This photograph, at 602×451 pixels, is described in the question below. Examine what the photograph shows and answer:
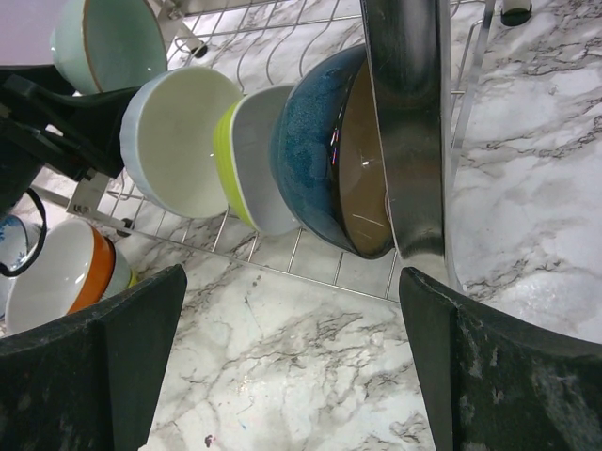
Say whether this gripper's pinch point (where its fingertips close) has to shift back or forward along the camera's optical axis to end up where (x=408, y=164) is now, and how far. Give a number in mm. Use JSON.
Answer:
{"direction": "back", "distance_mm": 35}

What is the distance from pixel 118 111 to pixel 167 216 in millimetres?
151

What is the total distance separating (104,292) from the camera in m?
0.32

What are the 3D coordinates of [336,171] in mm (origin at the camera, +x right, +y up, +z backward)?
(15, 26, -170)

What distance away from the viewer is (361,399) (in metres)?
0.27

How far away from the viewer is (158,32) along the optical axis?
0.35 m

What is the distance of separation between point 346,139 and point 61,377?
13.7cm

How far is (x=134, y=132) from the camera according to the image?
0.831ft

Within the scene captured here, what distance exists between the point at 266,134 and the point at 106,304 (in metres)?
0.16

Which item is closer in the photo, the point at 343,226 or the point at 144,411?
the point at 144,411

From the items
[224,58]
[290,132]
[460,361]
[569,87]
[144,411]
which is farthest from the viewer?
[224,58]

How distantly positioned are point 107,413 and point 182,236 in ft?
1.06

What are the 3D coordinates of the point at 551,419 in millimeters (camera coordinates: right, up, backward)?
(41, -31, -60)

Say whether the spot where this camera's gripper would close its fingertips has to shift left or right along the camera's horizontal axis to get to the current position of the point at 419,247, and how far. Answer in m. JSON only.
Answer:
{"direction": "right", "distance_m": 0.049}

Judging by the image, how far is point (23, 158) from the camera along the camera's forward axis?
0.853 feet

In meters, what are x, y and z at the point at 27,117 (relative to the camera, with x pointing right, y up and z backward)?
(-0.195, 0.078, -0.257)

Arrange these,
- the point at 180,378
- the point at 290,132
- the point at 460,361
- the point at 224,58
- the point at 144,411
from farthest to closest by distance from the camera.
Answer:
the point at 224,58 > the point at 180,378 > the point at 290,132 > the point at 144,411 > the point at 460,361

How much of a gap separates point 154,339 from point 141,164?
17.4 cm

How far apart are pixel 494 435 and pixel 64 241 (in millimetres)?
405

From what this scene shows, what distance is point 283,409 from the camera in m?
0.29

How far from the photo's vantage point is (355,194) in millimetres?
183

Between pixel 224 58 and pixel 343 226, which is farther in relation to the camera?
pixel 224 58

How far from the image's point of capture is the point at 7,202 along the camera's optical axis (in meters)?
0.26

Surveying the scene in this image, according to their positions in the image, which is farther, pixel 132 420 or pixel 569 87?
pixel 569 87

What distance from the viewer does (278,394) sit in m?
0.30

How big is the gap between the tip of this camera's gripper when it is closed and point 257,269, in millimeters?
203

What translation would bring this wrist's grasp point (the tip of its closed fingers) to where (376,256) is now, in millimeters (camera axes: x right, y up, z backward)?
(48, 3, -66)
